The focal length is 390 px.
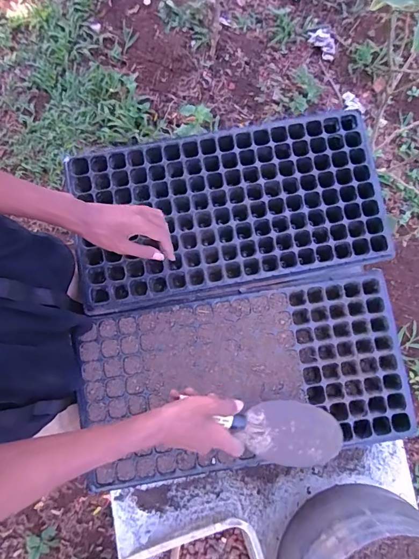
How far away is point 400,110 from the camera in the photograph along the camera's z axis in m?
1.633

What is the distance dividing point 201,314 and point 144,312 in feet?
0.304

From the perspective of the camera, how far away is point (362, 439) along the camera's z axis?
614 mm

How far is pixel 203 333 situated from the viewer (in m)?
0.632

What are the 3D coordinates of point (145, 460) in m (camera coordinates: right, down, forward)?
(-0.100, 0.283, 0.603)

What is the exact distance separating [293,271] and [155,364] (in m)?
0.275

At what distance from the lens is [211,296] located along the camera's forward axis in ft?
2.105

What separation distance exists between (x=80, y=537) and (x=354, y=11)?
2.272 metres

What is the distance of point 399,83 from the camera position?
5.180 ft

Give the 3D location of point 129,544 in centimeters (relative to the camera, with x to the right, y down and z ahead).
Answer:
(-12.9, 42.5, 61.8)

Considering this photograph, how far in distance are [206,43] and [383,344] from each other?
1.351m

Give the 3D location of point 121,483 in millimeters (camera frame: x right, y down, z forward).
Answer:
(-136, 316, 598)

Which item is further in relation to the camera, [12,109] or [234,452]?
[12,109]

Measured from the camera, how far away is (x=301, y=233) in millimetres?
665

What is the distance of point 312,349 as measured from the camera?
638 millimetres

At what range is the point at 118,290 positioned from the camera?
0.654 m

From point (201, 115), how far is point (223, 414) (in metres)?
1.109

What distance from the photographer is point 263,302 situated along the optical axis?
64.3 cm

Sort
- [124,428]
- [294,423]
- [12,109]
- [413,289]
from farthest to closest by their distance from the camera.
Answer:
[12,109] → [413,289] → [294,423] → [124,428]

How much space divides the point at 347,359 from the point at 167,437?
342 mm

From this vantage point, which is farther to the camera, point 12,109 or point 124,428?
point 12,109

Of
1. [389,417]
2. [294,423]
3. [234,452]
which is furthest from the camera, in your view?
[389,417]
